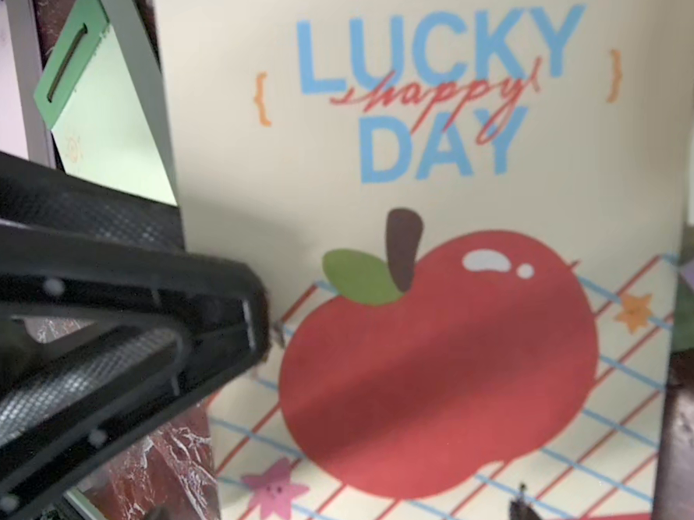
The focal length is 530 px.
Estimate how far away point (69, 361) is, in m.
0.12
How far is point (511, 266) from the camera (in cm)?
10.2
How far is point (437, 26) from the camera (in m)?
0.09
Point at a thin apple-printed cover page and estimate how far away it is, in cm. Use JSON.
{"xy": [429, 30], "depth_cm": 8.8}
